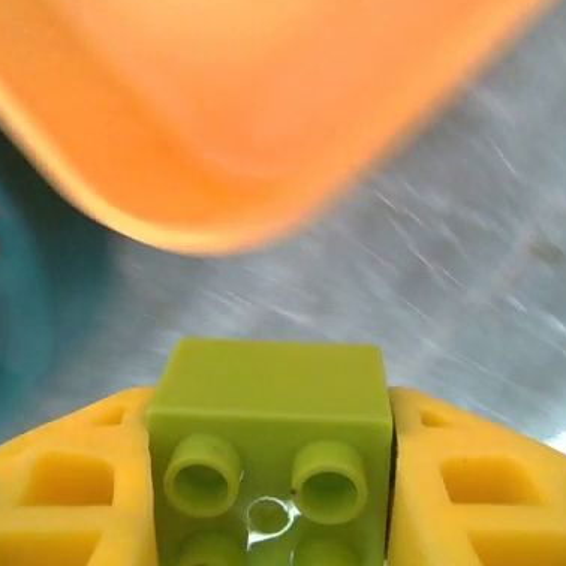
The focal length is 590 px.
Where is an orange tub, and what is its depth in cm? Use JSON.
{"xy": [196, 93], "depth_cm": 20.6}
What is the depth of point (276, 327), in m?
0.211
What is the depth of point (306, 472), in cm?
6.9
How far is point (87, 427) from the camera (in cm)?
7.9
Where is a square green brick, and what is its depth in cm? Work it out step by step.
Pixel: (270, 431)
Edges: (151, 452), (391, 452)
Size in the image = 391 - 151 = 240 px
Real size ≈ 3.0 cm
Depth = focal length * real size / size in the image = 590 * 3.0 / 240 = 7.4 cm
